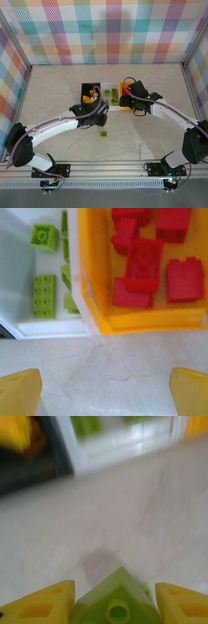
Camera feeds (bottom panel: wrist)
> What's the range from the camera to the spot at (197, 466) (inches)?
8.8 inches.
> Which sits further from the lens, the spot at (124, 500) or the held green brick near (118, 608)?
The spot at (124, 500).
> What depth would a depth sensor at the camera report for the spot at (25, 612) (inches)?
2.7 inches.
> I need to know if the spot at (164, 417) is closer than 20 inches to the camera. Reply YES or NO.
YES.
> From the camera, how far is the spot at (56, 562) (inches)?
8.3 inches.
